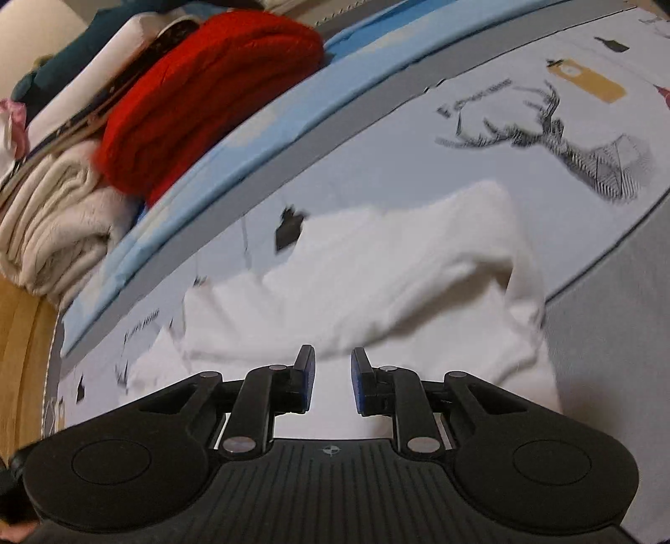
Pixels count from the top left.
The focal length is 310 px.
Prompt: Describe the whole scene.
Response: A black two-fingered gripper reaches over a grey surface covered with a printed sheet, where a rumpled white cloth lies. The print includes a deer with antlers and some small tag shapes. Piled fabrics in red, cream, white and dark teal sit at the upper left, beside a light blue strip of cloth.

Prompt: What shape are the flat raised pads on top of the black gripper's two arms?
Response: They are round, like flat discs.

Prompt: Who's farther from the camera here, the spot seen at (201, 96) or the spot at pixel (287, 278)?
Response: The spot seen at (201, 96)

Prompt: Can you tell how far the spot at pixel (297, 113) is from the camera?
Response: 483 millimetres

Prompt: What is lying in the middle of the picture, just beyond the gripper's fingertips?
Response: A crumpled white cloth

